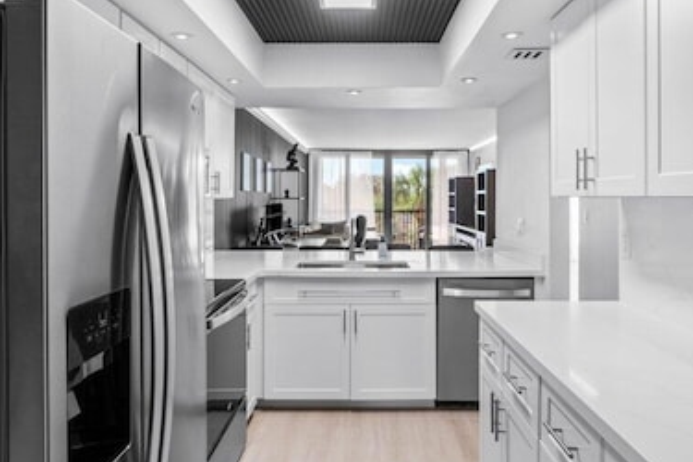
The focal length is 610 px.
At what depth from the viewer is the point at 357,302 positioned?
392 centimetres

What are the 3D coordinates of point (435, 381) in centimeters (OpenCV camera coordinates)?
(58, 96, 392)

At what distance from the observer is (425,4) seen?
336 centimetres

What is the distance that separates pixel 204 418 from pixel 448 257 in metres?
3.10

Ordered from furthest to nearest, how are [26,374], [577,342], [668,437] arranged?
[577,342] > [668,437] > [26,374]

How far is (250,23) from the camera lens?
3.74 metres

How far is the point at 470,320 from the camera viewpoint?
3.87 metres

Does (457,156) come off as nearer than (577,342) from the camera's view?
No

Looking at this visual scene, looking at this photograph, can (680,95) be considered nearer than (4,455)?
No

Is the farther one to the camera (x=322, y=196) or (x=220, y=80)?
(x=322, y=196)

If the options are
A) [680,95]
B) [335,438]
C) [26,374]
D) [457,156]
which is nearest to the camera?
[26,374]

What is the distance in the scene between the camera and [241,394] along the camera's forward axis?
10.8 feet

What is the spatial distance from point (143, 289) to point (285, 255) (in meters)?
3.65

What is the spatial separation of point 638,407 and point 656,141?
2.51 ft

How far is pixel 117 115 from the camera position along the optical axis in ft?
3.81

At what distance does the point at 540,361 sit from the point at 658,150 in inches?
26.5

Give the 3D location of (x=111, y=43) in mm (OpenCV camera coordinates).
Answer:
(-436, -352, 1141)

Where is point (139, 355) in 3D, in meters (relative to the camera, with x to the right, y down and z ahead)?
(-0.39, 0.24, 1.20)

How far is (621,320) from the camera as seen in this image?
2191mm

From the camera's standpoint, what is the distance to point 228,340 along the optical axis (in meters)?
2.96

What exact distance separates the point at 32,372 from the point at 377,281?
3042 millimetres

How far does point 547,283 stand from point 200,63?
250cm

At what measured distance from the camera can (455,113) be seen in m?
6.62
